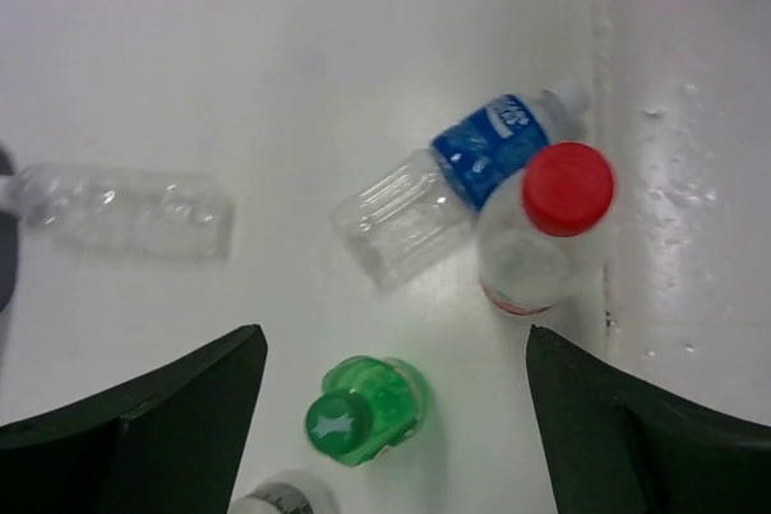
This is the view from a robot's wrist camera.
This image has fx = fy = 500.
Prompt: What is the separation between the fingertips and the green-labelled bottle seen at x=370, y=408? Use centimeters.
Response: About 11.3 centimeters.

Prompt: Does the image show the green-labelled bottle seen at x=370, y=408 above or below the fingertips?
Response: Below.

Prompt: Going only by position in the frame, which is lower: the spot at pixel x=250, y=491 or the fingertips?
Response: The spot at pixel x=250, y=491.

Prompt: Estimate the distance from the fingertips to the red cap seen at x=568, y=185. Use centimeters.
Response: About 7.9 centimeters.

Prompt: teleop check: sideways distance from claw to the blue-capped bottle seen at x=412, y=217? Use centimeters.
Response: Right by 0.8 centimeters.

